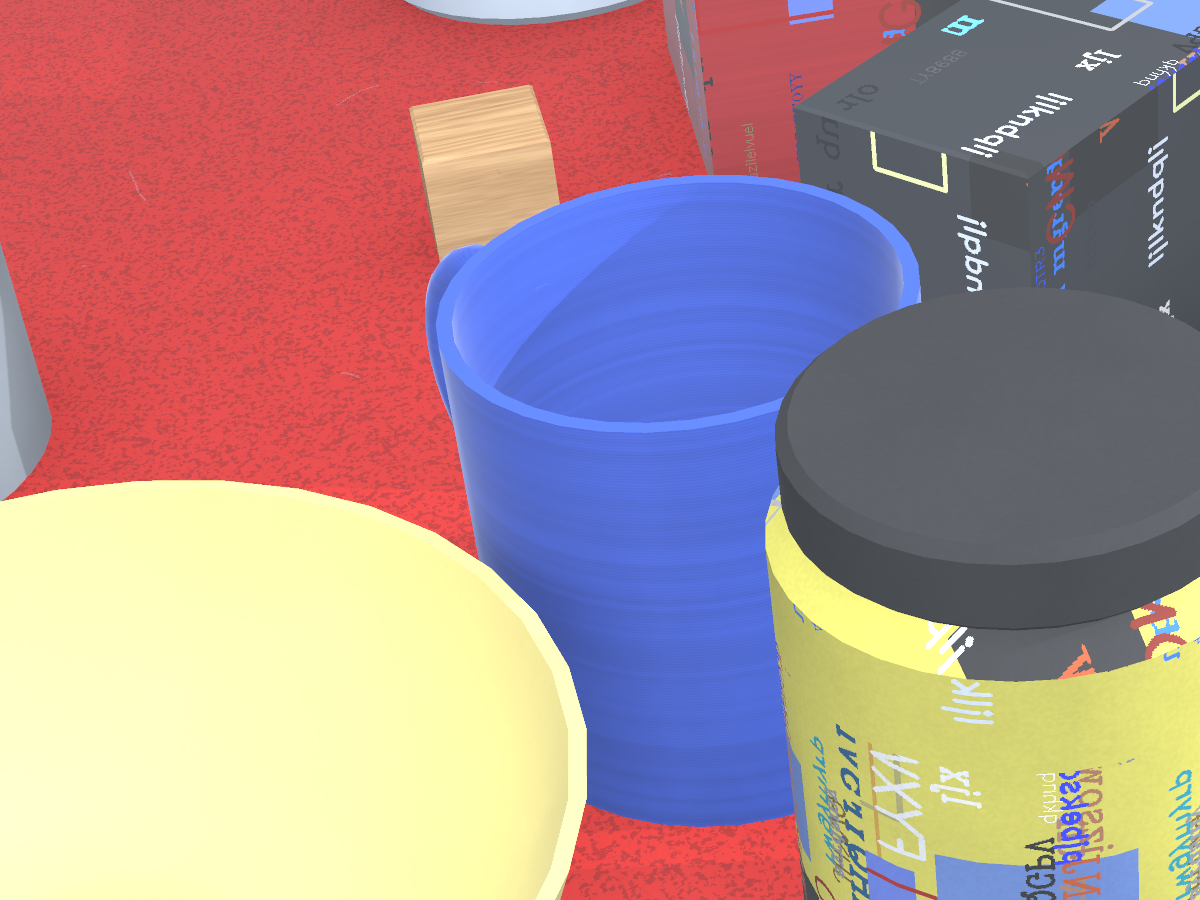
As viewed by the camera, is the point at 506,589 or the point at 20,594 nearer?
the point at 506,589

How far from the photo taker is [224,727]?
0.507m

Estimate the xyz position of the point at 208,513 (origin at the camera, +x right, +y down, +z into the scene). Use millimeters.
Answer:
(-77, 12, 507)

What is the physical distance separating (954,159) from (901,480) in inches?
7.49

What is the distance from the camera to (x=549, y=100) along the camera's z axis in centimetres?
75.2

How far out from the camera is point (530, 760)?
45.2 centimetres

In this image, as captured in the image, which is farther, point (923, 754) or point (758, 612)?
point (758, 612)

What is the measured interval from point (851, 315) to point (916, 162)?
5.5 cm

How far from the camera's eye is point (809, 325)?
20.49 inches

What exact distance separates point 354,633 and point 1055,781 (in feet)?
0.565

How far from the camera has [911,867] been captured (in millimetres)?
385

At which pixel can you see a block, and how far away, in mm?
(483, 165), 661 mm

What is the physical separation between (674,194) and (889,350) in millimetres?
128

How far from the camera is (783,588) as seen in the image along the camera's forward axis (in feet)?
1.248

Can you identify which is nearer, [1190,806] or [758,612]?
[1190,806]

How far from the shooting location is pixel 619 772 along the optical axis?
0.491m

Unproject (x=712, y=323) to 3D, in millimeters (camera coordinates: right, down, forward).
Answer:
(23, -26, 529)

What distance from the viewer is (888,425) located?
1.235 ft
